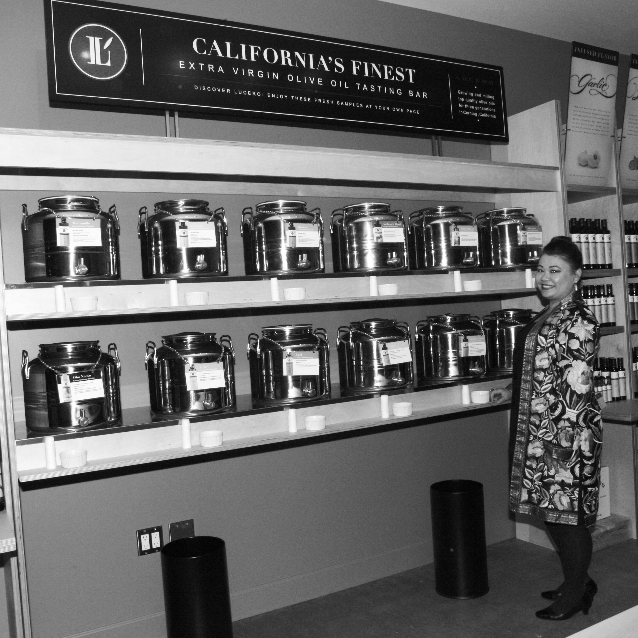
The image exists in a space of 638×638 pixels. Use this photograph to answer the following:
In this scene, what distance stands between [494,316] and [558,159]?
952 mm

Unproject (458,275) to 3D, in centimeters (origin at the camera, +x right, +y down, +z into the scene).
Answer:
(68, -21, 322)

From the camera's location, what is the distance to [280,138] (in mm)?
3172

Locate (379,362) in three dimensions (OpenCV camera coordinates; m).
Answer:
(0.26, 0.19, 2.84)

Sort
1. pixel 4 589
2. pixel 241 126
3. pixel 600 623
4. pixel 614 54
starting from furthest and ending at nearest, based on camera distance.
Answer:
pixel 614 54, pixel 241 126, pixel 4 589, pixel 600 623

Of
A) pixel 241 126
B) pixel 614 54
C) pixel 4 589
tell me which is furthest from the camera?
pixel 614 54

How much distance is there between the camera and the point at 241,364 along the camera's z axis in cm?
302

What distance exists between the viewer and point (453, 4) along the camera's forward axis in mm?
3633

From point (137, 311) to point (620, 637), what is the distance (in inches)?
71.3

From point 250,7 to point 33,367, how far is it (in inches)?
77.2

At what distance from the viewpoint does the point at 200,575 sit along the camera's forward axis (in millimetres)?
2432

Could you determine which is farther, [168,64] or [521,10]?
[521,10]

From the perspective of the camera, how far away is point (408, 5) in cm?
360

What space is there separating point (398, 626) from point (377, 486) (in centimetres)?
73

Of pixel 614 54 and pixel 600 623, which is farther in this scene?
pixel 614 54

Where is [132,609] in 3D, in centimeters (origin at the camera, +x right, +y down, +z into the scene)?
(-79, 123, 278)

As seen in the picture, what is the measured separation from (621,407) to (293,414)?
199 cm

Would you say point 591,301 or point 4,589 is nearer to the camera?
point 4,589

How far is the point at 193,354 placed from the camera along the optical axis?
2504 mm

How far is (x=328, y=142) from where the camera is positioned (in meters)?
3.31

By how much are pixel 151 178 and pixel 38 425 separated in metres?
1.06

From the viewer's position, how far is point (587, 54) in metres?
3.63

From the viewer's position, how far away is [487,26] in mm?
3922
